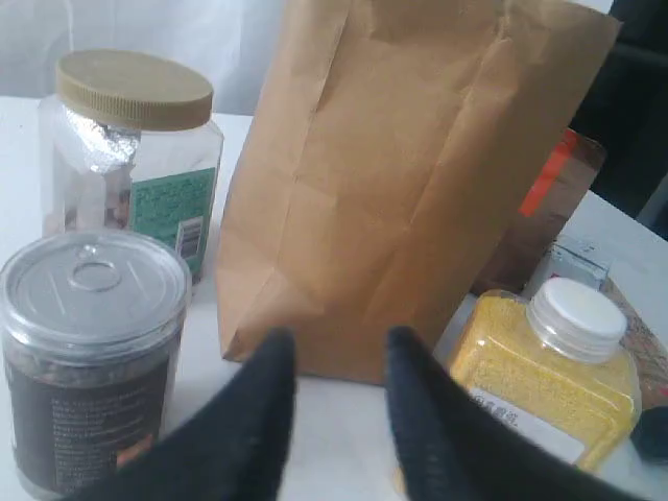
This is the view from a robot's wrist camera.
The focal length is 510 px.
1. State the lateral offset of the jar at [130, 141] with respect to the gripper tips.
126 mm to the left.
2. Is the fingertip distance to the brown paper bag at [411, 117] shorter than 260 mm? Yes or no?
yes
3. How far forward of the tool tip is the jar at [130, 141], along the tool axis?
Approx. 217 mm.
